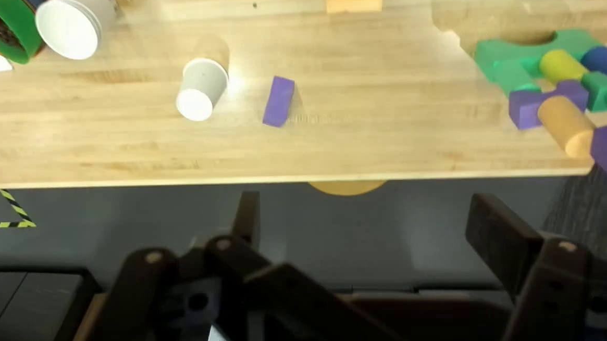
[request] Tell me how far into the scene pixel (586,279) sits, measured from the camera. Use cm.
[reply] 9.9 centimetres
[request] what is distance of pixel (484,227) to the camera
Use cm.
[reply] 15.0 centimetres
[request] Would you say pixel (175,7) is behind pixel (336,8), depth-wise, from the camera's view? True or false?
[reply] true
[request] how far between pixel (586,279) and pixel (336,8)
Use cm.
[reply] 48.7 centimetres
